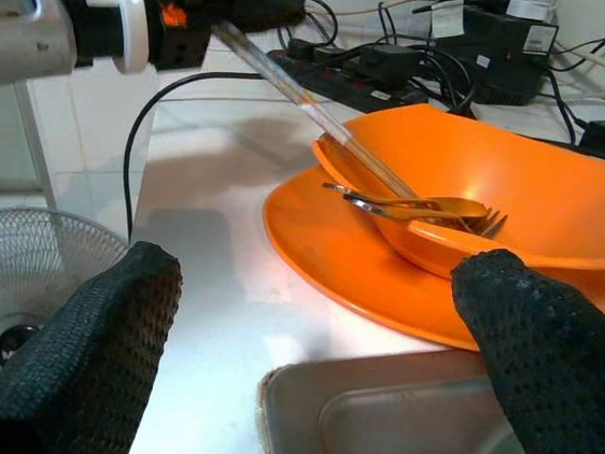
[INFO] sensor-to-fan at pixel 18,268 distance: 741 mm
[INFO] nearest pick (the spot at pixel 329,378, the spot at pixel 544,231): the spot at pixel 329,378
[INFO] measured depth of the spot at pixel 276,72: 229 mm
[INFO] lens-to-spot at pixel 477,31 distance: 592 mm
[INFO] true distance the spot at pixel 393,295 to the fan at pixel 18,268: 744 mm
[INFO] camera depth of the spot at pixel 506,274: 83 mm
